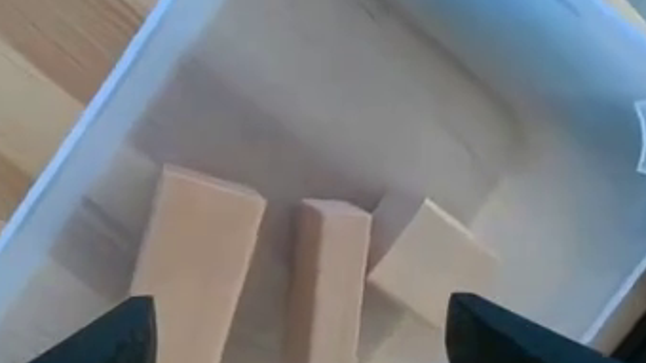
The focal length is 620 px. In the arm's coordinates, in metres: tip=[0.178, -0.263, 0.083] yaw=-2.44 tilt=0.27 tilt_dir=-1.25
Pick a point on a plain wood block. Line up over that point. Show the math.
Plain wood block: at (430, 261)
Spot straight below the gripper: (262, 253)
Offset right in the picture ≈ 0.049 m
Offset up in the picture ≈ -0.002 m
Picture right, in the arm's axes = (cos(yaw), sin(yaw)) = (cos(-2.44), sin(-2.44)) = (-0.764, -0.645)
Picture up, in the arm's axes = (-sin(yaw), cos(yaw)) = (0.645, -0.764)
Move = offset right × picture right + offset up × picture up = 0.049 × (-0.764, -0.645) + (-0.002) × (0.645, -0.764) = (-0.039, -0.030) m
Target = tip + move = (0.178, -0.263) + (-0.039, -0.030) = (0.139, -0.293) m
Length of the move = √((-0.039)² + (-0.030)²) = 0.049 m
Lined up to begin with (within 0.02 m)? 0.049 ≥ 0.02, so no
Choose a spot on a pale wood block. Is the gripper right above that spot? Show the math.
Pale wood block: at (202, 232)
Spot straight below the gripper: (262, 253)
Offset right in the picture ≈ -0.017 m
Offset up in the picture ≈ 0.006 m
Picture right, in the arm's axes = (cos(yaw), sin(yaw)) = (cos(-2.44), sin(-2.44)) = (-0.764, -0.645)
Picture up, in the arm's axes = (-sin(yaw), cos(yaw)) = (0.645, -0.764)
Move = offset right × picture right + offset up × picture up = -0.017 × (-0.764, -0.645) + 0.006 × (0.645, -0.764) = (0.017, 0.006) m
Target = tip + move = (0.178, -0.263) + (0.017, 0.006) = (0.195, -0.257) m
Length of the move = √(0.017² + 0.006²) = 0.018 m
Lined up (within 0.02 m)? 0.018 < 0.02, so yes
